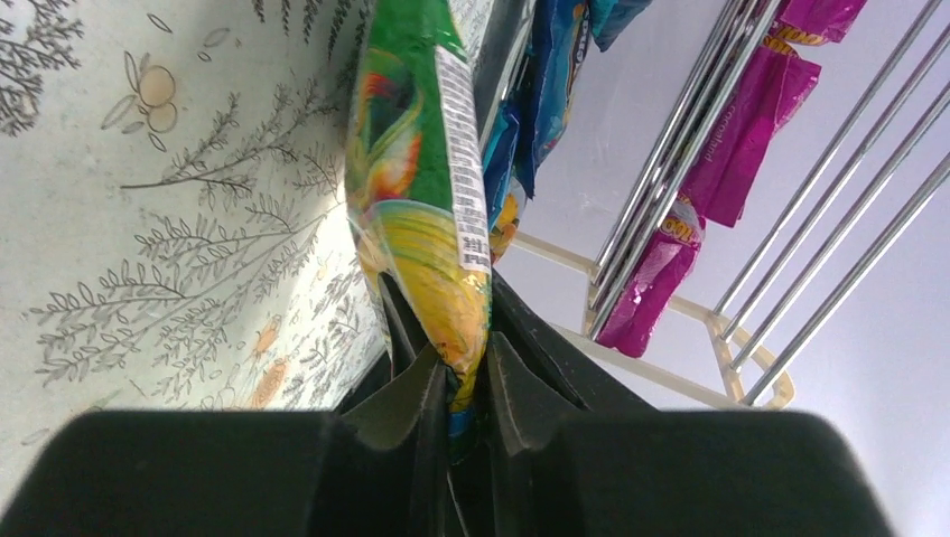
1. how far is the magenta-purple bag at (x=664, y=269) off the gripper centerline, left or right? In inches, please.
6.6 inches to the right
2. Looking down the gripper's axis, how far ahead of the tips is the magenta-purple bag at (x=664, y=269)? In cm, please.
~19.5 centimeters
